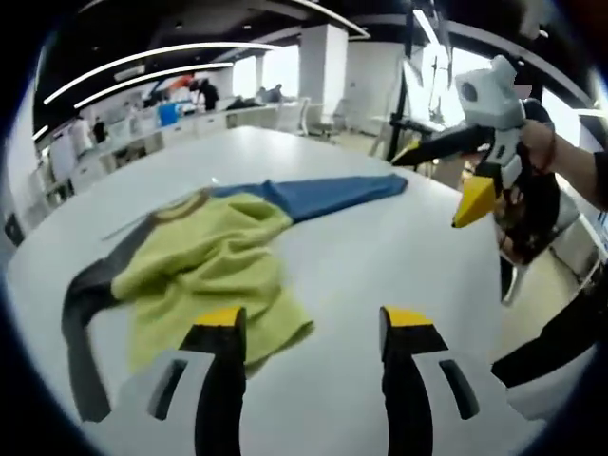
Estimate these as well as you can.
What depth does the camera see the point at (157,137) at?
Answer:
164.2 centimeters
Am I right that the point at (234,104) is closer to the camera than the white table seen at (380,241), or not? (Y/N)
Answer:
N
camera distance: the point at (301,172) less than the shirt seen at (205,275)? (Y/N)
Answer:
N
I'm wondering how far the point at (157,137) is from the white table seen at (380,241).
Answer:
250.6 centimeters
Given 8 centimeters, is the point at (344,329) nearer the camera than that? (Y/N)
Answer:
N
